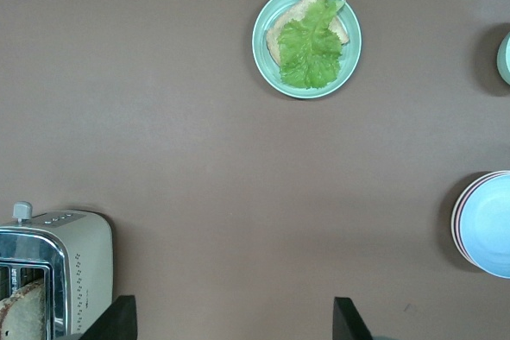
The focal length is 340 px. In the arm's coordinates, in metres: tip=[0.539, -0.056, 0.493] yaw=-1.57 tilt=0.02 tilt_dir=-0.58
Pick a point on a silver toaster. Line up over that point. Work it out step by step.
Silver toaster: pixel (61, 248)
Going straight down, the gripper lands at: (248, 204)
Offset right in the image: about -0.274 m
Offset up in the image: about -0.042 m
Image right, in the arm's axes = (cos(yaw), sin(yaw)) = (cos(-1.57), sin(-1.57)) = (0.001, -1.000)
Image up, in the arm's axes = (-sin(yaw), cos(yaw)) = (1.000, 0.001)
Move = offset right * image right + offset up * image up = -0.274 * (0.001, -1.000) + (-0.042) * (1.000, 0.001) = (-0.042, 0.274) m
Target = tip + move = (0.539, -0.056) + (-0.042, 0.274) = (0.497, 0.218) m
Length of the move = sqrt((-0.042)^2 + 0.274^2) = 0.277 m
Already lined up (within 0.02 m)? 0.277 >= 0.02, so no
